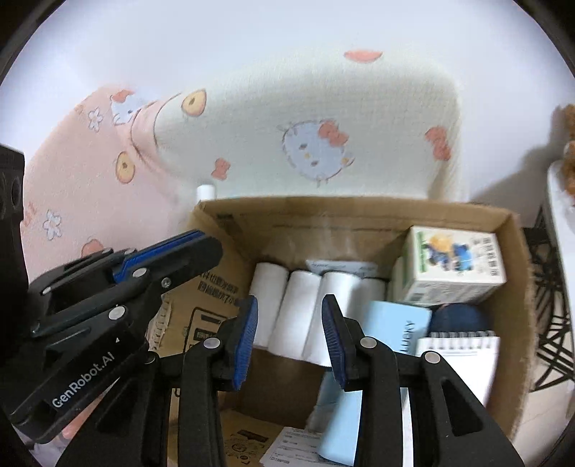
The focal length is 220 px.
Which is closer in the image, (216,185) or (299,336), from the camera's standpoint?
(299,336)

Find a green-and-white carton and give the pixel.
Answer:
(453, 266)

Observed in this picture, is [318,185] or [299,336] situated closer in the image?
[299,336]

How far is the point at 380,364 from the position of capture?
64mm

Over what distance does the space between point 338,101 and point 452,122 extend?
148 mm

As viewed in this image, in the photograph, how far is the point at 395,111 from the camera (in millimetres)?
209

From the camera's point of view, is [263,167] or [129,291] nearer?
[129,291]

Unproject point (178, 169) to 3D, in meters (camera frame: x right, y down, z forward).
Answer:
(-0.226, -0.151, 0.394)

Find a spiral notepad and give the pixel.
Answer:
[460, 352]

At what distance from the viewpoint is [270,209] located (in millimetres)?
183

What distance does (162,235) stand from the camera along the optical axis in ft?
1.452

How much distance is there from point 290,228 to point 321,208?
0.040 meters

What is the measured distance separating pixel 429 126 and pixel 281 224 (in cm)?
21.9

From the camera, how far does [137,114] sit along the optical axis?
342 mm

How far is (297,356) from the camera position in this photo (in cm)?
21.9

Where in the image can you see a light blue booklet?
(395, 323)

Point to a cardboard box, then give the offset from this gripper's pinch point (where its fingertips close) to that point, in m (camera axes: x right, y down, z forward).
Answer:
[359,212], offset (0.054, -0.060, 0.031)

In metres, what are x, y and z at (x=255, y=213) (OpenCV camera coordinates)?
(-0.029, -0.026, 0.192)

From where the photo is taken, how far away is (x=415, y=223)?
151 millimetres

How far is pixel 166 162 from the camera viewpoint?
384 millimetres

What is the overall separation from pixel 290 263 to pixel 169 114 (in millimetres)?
354
